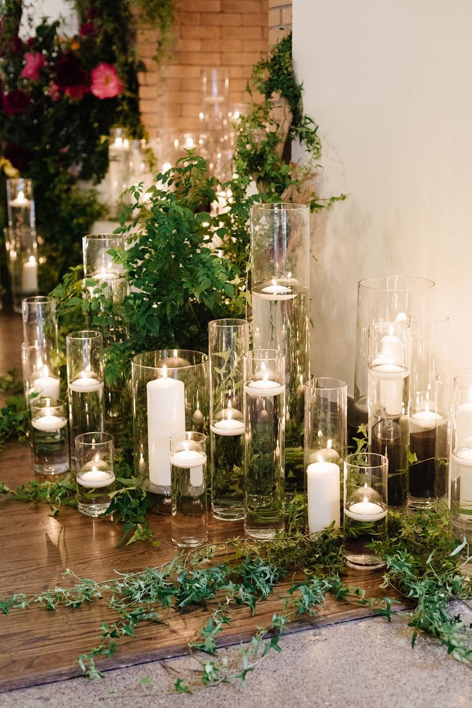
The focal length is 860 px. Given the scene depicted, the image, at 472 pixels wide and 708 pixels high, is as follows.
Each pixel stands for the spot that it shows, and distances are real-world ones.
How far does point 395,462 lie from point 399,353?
26cm

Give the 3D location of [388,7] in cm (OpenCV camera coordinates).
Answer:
(41, -94, 233)

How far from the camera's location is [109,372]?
92.7 inches

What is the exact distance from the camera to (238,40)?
4.82 m

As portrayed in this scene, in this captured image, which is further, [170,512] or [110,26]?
[110,26]

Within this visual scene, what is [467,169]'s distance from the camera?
2.11 metres

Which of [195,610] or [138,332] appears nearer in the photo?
[195,610]

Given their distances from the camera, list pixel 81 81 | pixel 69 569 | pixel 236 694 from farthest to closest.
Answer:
pixel 81 81
pixel 69 569
pixel 236 694

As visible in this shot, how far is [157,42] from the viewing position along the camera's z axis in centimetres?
465

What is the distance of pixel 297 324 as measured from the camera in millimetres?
2283

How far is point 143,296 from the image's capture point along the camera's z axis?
7.90ft

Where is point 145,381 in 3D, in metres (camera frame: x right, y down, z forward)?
(-0.23, 0.07, 2.21)

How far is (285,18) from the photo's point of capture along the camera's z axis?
2939 millimetres

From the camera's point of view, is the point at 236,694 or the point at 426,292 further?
the point at 426,292

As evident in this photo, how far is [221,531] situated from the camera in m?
2.08

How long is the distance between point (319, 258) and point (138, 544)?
1.20m

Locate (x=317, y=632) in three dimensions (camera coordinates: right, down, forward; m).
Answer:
(0.16, 0.54, 1.67)

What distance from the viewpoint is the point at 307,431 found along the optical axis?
200cm

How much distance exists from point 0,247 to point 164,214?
2647mm

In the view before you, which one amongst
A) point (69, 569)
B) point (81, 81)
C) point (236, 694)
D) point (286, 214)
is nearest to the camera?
point (236, 694)

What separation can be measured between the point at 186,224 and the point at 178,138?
2.37 m

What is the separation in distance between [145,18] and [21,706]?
3899 millimetres

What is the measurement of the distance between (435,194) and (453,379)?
54cm
